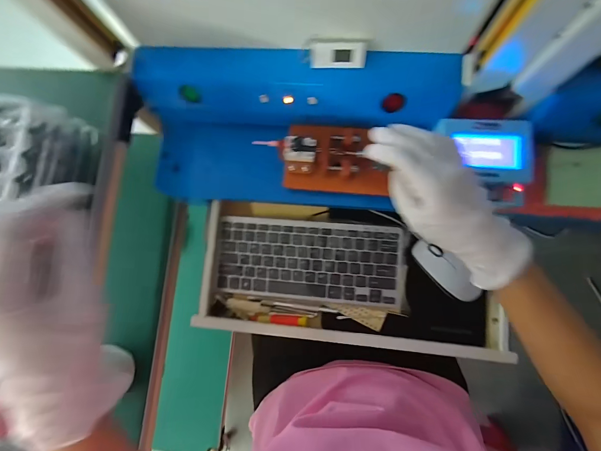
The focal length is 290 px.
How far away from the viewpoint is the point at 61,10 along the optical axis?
277 millimetres

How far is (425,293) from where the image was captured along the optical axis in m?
0.44

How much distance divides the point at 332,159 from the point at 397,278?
20.0 cm

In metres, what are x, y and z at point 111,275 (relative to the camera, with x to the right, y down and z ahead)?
(-0.305, 0.081, 0.475)

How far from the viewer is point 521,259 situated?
25.6 cm

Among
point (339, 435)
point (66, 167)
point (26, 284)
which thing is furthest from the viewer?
point (66, 167)

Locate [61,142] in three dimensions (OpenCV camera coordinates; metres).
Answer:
(-0.243, -0.085, 0.298)

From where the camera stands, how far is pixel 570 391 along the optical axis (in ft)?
0.89

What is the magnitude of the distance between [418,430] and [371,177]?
1.001ft

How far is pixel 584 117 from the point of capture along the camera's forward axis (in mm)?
319

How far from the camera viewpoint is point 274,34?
1.082 ft

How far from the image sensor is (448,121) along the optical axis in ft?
1.14

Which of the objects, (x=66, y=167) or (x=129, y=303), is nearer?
(x=66, y=167)

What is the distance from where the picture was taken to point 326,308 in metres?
0.44

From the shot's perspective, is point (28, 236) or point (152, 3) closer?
point (28, 236)

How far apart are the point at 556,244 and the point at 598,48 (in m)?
0.90

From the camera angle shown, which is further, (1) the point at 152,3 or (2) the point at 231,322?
(2) the point at 231,322

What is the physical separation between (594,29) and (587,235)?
0.87 metres

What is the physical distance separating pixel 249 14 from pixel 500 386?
1235mm

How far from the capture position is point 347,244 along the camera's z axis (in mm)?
440

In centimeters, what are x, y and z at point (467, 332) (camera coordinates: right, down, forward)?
(24.2, 15.4, 42.2)

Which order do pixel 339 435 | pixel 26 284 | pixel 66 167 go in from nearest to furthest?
pixel 26 284, pixel 339 435, pixel 66 167

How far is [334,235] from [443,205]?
0.20 metres
